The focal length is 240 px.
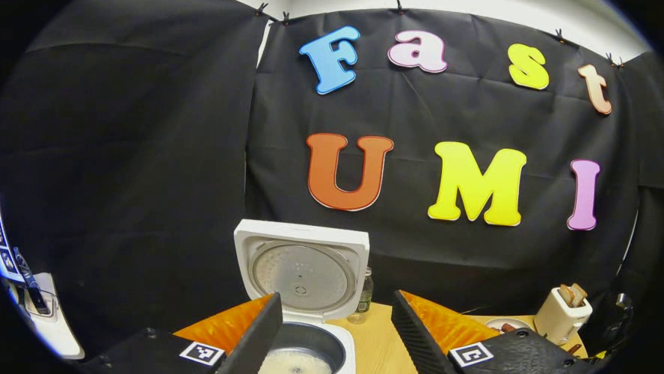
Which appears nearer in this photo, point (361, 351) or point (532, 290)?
point (361, 351)

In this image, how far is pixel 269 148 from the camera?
91.1cm

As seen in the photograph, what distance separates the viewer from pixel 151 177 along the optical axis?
1.994 ft

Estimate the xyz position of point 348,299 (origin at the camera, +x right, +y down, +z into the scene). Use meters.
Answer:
(0.027, 0.231, 0.388)

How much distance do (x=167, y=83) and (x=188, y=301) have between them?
0.89 metres

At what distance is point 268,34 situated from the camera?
0.92 metres

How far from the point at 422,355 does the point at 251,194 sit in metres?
0.94

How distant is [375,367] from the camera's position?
390 mm

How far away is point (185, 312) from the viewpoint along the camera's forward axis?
674 mm

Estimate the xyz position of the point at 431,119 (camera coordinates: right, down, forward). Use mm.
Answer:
(339, -267, 739)

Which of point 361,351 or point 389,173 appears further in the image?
point 389,173

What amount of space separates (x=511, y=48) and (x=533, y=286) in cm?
102.7

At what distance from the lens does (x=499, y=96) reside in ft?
2.08

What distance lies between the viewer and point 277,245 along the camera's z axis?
1.199 ft

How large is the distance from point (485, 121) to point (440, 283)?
2.156 feet

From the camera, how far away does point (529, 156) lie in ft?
2.01

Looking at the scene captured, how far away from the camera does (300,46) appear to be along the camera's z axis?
2.891 feet

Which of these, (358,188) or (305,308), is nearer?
(305,308)

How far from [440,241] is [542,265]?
16.76 inches

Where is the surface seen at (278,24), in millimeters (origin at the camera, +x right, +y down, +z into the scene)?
(-282, -922, 910)

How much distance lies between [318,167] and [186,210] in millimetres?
514
